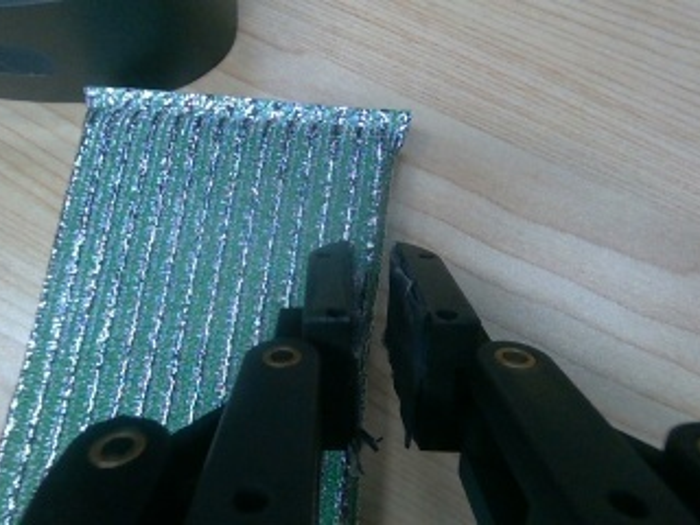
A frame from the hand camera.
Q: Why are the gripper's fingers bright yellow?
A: They aren't yellow; they're black.
Q: Could you estimate how far the surface at x=211, y=64 is from the camera?
A: About 5.7 inches
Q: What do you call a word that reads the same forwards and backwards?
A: It is called a palindrome, such as "level".
Q: Camera-to-point at x=57, y=42 range?
A: About 4.7 inches
Q: Figure out whether the surface at x=1, y=318 or the surface at x=224, y=300 is nearer the camera.
A: The surface at x=224, y=300
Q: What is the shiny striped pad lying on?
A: A light wood-grain surface
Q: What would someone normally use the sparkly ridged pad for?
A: Scrubbing dishes or surfaces
